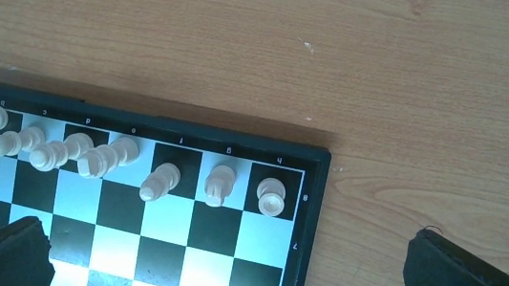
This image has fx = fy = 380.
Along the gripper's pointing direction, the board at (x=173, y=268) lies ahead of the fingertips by 4 inches.
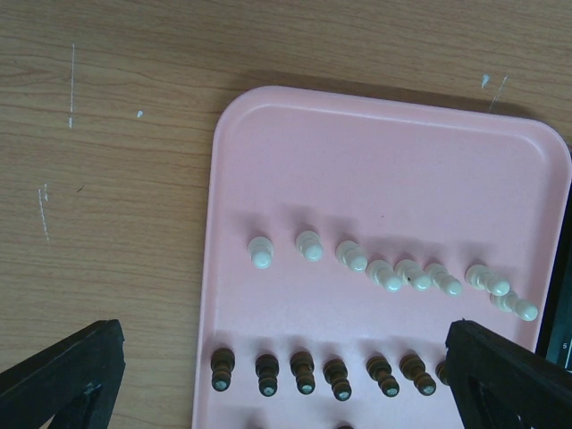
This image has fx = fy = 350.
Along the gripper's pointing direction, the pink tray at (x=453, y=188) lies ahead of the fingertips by 5 inches.
